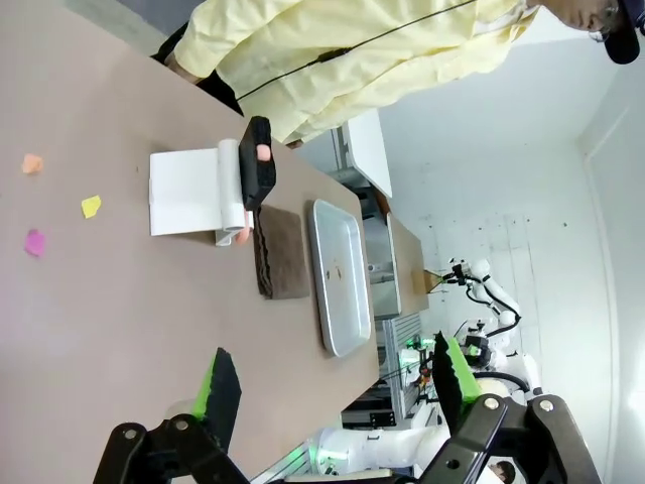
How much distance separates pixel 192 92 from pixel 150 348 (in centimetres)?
37.3

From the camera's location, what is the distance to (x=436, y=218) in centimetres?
411.3

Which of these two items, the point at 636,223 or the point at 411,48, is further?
the point at 636,223

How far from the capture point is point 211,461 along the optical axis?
0.078 metres

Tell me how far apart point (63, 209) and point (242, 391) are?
347 mm

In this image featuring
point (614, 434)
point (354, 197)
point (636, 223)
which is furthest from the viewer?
point (614, 434)

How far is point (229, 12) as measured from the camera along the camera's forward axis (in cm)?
48.9

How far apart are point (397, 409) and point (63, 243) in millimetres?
2120

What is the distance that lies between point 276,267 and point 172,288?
0.754 feet

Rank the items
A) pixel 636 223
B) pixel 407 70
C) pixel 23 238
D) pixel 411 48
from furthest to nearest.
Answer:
pixel 636 223
pixel 407 70
pixel 411 48
pixel 23 238

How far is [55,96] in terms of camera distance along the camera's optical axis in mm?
270

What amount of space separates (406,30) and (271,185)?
0.420 meters

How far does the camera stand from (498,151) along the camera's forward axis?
3.590 meters

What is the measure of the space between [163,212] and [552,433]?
0.420 m

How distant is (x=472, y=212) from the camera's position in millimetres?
3906

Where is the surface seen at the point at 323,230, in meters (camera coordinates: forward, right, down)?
(0.870, -0.015, -0.073)

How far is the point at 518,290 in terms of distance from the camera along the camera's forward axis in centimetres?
357.7

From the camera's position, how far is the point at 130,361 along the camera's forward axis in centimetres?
33.4

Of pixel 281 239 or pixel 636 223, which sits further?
pixel 636 223

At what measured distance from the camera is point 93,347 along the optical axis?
29.4cm

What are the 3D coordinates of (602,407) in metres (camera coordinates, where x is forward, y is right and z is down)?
(2.907, 2.932, 1.578)

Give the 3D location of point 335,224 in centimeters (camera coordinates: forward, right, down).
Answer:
(95.5, 1.5, -9.6)
